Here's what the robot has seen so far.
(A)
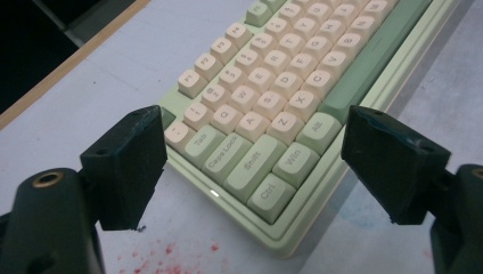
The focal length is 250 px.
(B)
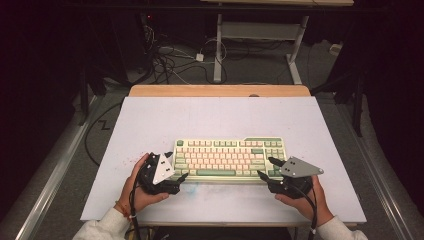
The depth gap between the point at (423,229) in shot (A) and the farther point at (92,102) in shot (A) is 161 mm.
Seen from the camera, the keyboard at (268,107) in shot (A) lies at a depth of 157 mm.
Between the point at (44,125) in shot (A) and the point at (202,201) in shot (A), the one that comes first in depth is the point at (202,201) in shot (A).
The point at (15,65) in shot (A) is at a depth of 1285 mm.
